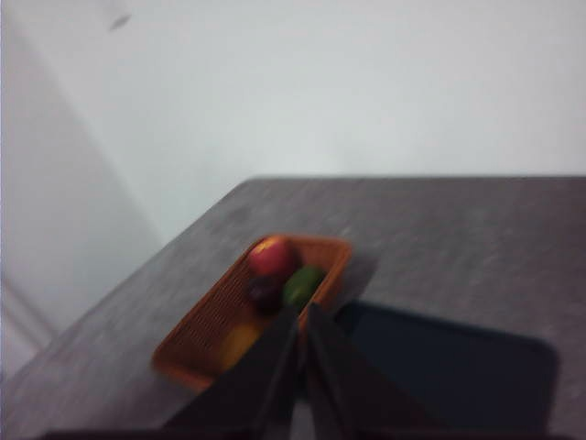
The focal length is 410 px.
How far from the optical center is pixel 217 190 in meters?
1.237

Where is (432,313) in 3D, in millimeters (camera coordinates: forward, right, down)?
(544, 174, 124)

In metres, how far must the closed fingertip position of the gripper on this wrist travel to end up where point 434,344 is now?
0.430

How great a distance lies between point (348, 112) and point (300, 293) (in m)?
0.434

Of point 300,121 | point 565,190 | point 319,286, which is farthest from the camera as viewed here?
point 300,121

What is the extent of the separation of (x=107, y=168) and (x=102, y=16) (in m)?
0.542

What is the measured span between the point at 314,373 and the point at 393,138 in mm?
780

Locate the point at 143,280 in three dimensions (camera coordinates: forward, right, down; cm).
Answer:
(85.0, -32.3, 12.8)

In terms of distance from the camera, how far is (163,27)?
3.115ft

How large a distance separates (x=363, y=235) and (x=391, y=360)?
0.277 metres

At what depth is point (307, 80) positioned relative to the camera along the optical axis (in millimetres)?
849

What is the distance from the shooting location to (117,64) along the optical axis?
1104 mm

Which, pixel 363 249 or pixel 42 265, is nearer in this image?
pixel 363 249

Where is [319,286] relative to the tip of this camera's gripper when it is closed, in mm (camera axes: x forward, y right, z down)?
(470, 26, 68)

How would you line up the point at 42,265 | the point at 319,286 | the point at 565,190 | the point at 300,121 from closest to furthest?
1. the point at 319,286
2. the point at 565,190
3. the point at 300,121
4. the point at 42,265

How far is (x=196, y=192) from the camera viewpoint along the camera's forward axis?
4.266ft

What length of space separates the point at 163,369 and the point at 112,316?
0.301 meters

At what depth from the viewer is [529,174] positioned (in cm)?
73.1

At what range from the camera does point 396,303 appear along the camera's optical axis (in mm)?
578

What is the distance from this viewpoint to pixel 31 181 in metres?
1.273

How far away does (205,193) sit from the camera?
1277mm

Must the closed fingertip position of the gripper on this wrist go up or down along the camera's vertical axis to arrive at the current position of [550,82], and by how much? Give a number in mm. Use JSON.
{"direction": "up", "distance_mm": 235}

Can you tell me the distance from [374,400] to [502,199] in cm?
70.8

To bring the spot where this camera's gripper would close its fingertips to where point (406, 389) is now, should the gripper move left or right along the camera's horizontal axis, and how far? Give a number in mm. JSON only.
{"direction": "right", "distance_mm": 118}

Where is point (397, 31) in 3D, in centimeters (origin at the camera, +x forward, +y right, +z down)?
(69.8, 16.4, -31.5)

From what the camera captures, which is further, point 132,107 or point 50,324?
point 50,324

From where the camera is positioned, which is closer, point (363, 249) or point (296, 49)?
point (363, 249)
